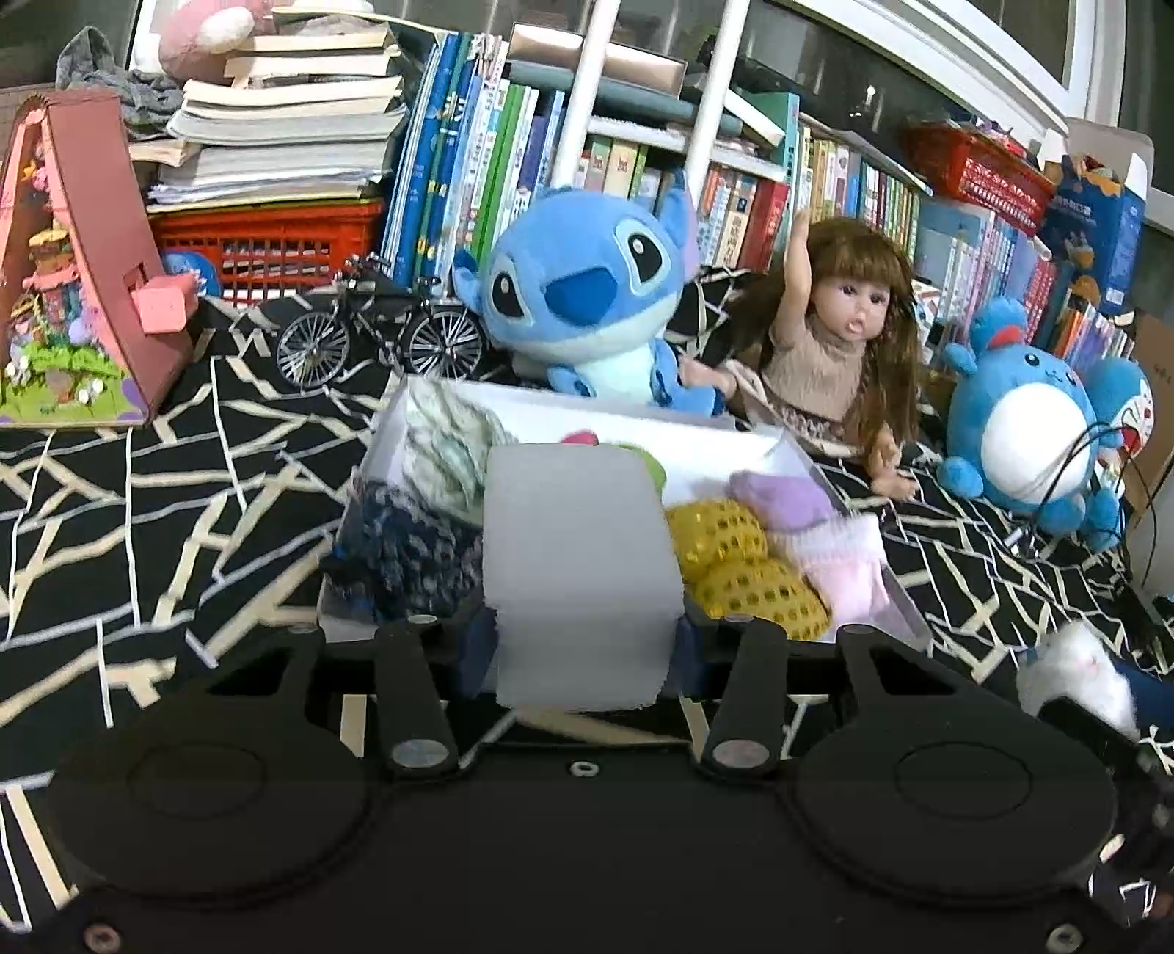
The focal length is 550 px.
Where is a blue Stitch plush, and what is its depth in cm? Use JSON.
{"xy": [580, 294], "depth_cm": 34.6}
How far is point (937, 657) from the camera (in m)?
0.278
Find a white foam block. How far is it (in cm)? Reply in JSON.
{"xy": [580, 558], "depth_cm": 12.9}
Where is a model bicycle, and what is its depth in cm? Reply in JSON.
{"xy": [375, 331], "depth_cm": 41.6}
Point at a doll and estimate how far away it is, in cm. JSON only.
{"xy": [830, 346], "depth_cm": 44.9}
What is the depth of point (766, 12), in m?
0.547
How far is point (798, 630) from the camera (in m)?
0.242
